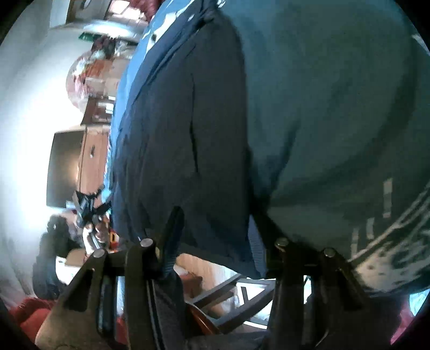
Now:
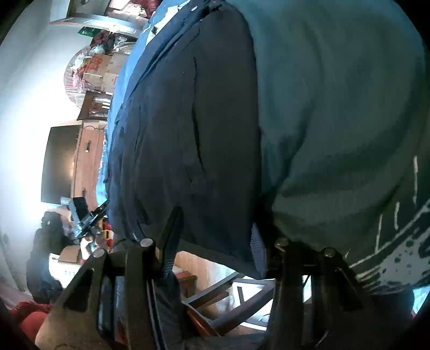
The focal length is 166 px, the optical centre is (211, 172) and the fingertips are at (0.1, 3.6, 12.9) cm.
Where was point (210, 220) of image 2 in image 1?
[208, 222]
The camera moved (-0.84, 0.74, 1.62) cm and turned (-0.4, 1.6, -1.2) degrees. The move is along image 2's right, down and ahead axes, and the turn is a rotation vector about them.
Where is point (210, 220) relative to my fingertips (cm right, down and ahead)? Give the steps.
Same point in image 1: (208, 222)
Lens distortion: small
Without the rotation = (208, 222) rotated by (0.4, -1.6, 1.2) degrees = (202, 221)
Disparity in x = 202 - 210 = -8 px, too small to triangulate
Estimated depth ≈ 13.9 cm
Right of the camera ≈ -0.1 cm
Down from the camera ≈ 4.2 cm
From the fingertips = (right, down, depth) - fingertips = (-0.1, 4.2, 13.9) - (0.1, 3.6, 12.9) = (-0.2, 0.6, 1.0) cm
Between the fingers? maybe
